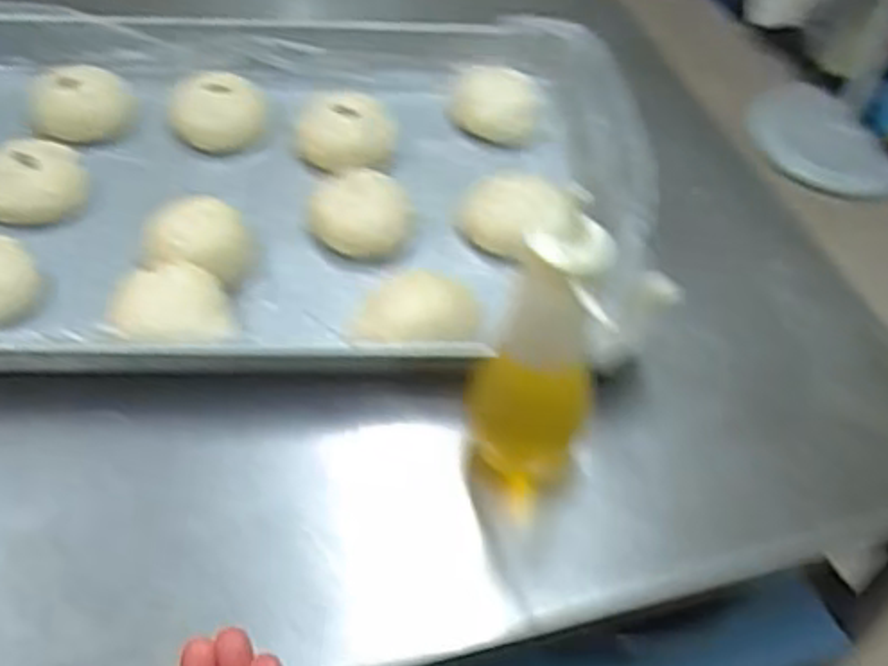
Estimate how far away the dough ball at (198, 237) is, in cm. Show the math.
Endpoints: (142, 242), (253, 242)
Physical span ≈ 8.7 cm
Apparent span = 253 − 142 = 111 px
Focal length ≈ 1040 px
Distance = focal length × physical span / apparent span = 1040 × 8.7 / 111 = 81.5 cm
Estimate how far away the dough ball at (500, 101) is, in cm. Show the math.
Endpoints: (448, 106), (542, 106)
Physical span ≈ 8.8 cm
Apparent span = 542 − 448 = 94 px
Distance = focal length × physical span / apparent span = 1040 × 8.8 / 94 = 97.4 cm
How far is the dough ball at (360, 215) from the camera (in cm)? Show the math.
Endpoints: (307, 215), (413, 215)
Physical span ≈ 8.8 cm
Apparent span = 413 − 307 = 106 px
Distance = focal length × physical span / apparent span = 1040 × 8.8 / 106 = 86.3 cm
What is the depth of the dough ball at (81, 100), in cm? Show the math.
Endpoints: (28, 105), (133, 105)
Physical span ≈ 9.7 cm
Apparent span = 133 − 28 = 105 px
Distance = focal length × physical span / apparent span = 1040 × 9.7 / 105 = 96.1 cm
